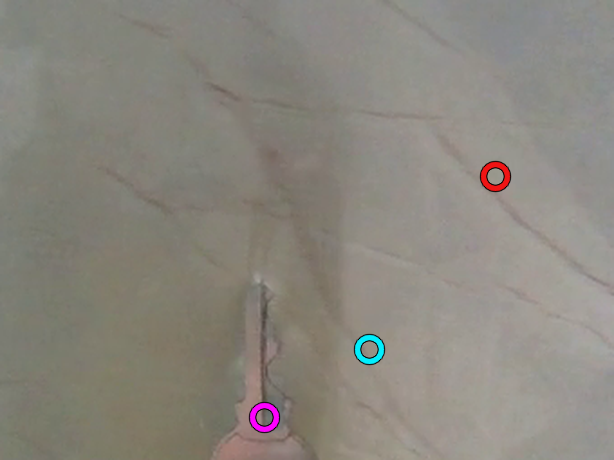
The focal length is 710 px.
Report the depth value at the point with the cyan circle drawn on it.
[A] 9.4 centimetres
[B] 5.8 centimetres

A

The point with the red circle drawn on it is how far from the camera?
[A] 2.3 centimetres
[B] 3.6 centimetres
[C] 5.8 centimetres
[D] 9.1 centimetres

D

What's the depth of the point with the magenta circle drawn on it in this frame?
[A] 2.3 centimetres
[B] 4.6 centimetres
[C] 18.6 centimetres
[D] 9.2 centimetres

D

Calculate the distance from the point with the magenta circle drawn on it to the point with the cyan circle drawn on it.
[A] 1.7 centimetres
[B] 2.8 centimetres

A

